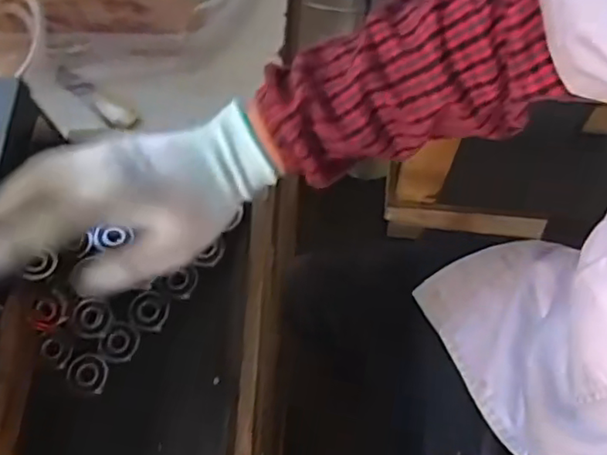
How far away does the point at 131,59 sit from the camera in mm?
571

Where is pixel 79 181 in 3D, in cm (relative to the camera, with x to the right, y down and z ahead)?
(-13.3, -2.7, 36.4)

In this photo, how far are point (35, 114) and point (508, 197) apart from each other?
84.1 centimetres

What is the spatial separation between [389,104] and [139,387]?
325mm

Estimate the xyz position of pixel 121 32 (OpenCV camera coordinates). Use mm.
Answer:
(-164, -177, 555)

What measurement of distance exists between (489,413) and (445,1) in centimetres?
29.2

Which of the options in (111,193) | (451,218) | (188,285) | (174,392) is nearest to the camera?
(111,193)

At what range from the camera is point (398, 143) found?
424mm

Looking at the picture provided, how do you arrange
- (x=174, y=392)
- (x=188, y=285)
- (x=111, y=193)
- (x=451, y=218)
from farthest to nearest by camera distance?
(x=451, y=218), (x=174, y=392), (x=188, y=285), (x=111, y=193)

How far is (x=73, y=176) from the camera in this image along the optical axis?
36.6 cm

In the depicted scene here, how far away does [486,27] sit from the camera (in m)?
0.369

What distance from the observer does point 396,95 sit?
15.44 inches

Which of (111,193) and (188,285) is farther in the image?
(188,285)

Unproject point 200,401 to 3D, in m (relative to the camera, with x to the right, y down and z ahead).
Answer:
(-0.091, 0.154, 0.543)

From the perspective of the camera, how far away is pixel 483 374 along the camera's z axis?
48.3 cm

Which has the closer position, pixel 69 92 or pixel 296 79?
pixel 296 79

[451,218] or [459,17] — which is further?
[451,218]

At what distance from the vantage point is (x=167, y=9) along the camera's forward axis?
52.7 cm

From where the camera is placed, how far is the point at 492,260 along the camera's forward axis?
556 mm

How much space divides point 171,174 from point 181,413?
247mm

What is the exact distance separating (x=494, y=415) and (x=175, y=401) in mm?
266

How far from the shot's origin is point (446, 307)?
555 millimetres

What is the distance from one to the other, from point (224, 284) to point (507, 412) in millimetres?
273
